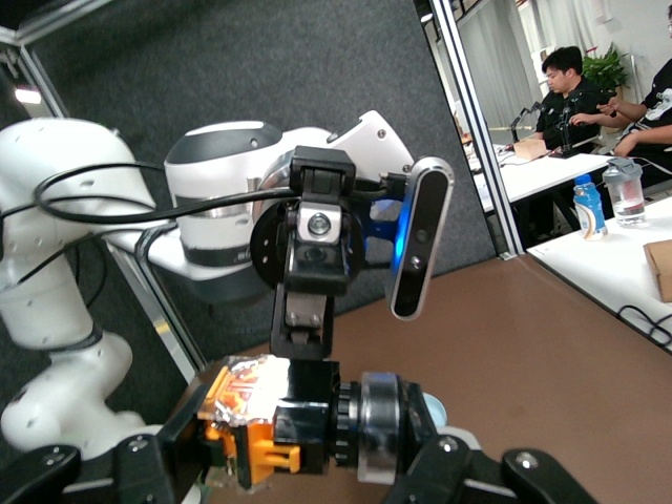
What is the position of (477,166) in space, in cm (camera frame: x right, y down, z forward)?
(45.4, -28.7, 133.1)

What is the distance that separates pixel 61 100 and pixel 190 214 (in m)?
1.38

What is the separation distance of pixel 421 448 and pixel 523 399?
2.439 feet

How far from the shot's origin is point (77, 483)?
9.9 cm

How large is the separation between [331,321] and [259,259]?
69mm

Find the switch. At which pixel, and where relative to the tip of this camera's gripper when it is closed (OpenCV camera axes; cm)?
[257,418], offset (-1.4, -1.0, -4.2)

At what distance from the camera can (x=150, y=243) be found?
0.38 m

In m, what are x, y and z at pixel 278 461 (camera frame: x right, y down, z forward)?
(-0.018, 0.063, 0.122)

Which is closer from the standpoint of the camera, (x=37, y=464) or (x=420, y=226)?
(x=37, y=464)

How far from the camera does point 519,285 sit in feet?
3.74

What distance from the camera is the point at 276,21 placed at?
4.027 feet

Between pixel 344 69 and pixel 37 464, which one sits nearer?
pixel 37 464

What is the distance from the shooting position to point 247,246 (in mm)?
288

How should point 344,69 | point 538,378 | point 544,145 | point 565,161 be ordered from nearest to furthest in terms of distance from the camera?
point 538,378 < point 344,69 < point 565,161 < point 544,145

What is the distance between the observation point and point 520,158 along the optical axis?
2.63 metres

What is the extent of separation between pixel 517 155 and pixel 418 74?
1.69 m

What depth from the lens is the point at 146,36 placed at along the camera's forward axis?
1241 millimetres

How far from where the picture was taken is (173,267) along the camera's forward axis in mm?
341
